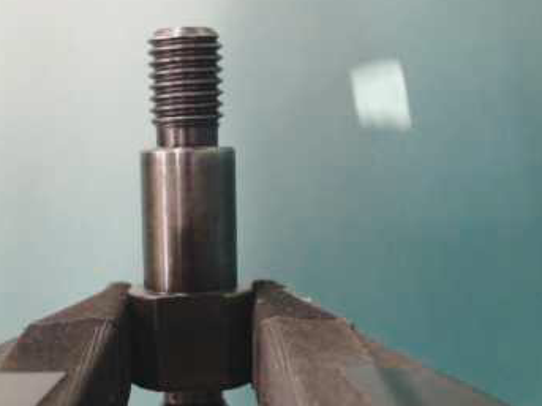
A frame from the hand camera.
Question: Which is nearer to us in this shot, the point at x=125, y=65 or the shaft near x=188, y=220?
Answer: Should be the shaft near x=188, y=220.

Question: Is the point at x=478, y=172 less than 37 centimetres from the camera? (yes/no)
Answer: yes

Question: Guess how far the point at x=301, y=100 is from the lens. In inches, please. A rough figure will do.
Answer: Estimated at 9 inches.

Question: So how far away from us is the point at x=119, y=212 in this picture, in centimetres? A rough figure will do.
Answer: I'd say 23 centimetres.

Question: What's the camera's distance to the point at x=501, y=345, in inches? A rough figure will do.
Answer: I'd estimate 9 inches.

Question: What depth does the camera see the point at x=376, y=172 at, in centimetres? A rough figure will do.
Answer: Maybe 23 centimetres.

